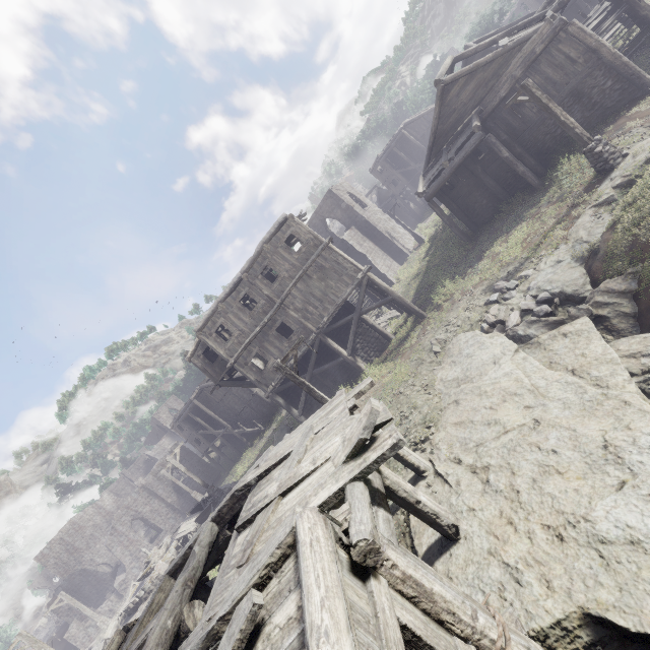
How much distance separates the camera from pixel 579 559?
14.9ft

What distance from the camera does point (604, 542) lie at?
4.41 m

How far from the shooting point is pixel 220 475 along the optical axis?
4428 centimetres

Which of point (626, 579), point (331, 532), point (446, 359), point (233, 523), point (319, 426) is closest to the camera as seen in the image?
point (331, 532)

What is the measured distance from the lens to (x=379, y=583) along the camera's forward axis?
11.1 feet

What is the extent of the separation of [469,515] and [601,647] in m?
2.53

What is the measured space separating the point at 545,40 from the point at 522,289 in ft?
43.2

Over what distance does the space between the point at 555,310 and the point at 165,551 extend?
2859cm

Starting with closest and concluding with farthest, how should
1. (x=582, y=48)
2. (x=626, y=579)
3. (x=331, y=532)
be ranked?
(x=331, y=532), (x=626, y=579), (x=582, y=48)

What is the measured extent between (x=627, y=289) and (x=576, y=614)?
8.37 metres

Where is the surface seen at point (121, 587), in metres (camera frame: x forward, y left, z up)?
(36.50, 22.87, -29.49)

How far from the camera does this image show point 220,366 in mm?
21812

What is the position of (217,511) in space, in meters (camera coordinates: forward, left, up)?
(8.62, 2.84, -4.94)

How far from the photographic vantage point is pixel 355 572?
11.3 feet

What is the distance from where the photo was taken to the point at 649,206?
9.02 metres

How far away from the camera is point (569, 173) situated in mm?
15672

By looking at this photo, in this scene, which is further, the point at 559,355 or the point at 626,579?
the point at 559,355

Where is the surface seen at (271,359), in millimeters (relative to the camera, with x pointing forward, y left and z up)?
(19438, 3189, -2035)

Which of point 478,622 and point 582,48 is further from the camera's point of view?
point 582,48

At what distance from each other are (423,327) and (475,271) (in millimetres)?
4041

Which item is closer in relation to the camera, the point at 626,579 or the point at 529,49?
the point at 626,579

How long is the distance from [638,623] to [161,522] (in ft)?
162

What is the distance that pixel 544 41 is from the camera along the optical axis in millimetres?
15711
